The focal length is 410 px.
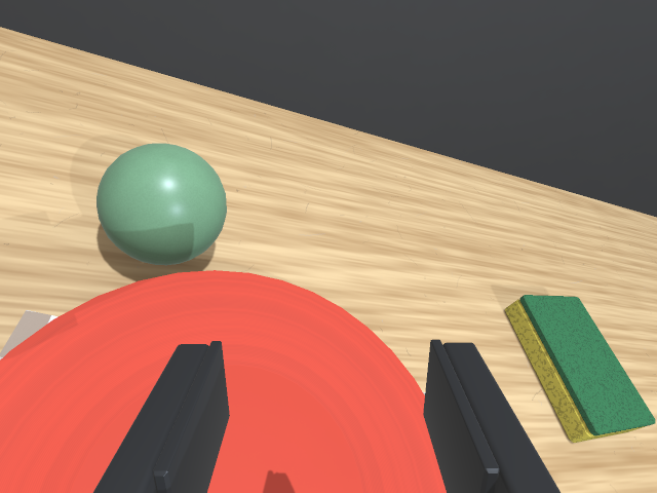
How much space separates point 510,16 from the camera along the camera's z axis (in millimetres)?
535

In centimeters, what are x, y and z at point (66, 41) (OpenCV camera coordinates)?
(-31.9, -24.9, 50.1)

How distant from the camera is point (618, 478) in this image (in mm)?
280

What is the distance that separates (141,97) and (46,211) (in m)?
0.134

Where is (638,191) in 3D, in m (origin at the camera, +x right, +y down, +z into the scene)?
(0.634, -0.112, 0.844)

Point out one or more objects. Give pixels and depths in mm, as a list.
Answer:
- ball (161, 203): 198 mm
- sponge (577, 368): 295 mm

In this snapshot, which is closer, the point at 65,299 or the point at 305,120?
the point at 65,299

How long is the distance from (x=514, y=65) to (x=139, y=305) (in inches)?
23.69

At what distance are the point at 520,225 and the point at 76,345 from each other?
408 mm

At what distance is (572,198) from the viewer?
526mm

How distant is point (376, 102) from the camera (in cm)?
61.4

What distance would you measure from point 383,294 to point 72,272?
0.194 metres

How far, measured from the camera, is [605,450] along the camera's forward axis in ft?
0.952

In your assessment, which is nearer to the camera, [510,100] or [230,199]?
[230,199]

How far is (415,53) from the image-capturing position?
56.1 centimetres

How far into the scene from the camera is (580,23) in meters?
0.552

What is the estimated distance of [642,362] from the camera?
0.371 meters

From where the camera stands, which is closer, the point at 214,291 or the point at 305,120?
the point at 214,291
